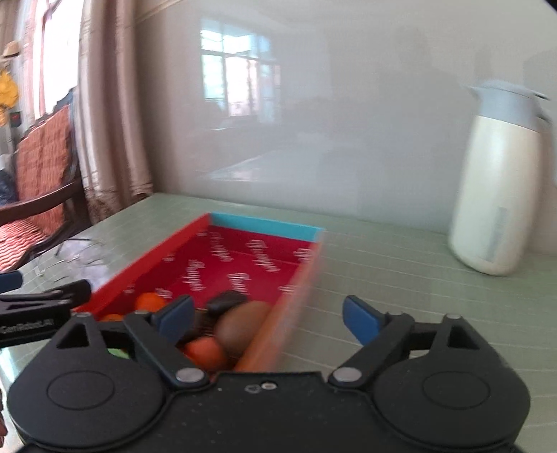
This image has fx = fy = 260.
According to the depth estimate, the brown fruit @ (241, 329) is 19.7 cm from the camera.
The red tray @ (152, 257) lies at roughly 28.2 cm from the camera.
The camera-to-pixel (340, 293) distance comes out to 29.7 cm.
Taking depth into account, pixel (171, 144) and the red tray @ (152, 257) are 47.0 cm apart.
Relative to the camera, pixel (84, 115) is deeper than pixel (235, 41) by 7.6 cm.
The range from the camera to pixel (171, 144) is 65.2 cm.
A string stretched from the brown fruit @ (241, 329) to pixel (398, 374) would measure 16.1 cm.
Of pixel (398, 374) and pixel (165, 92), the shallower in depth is pixel (398, 374).
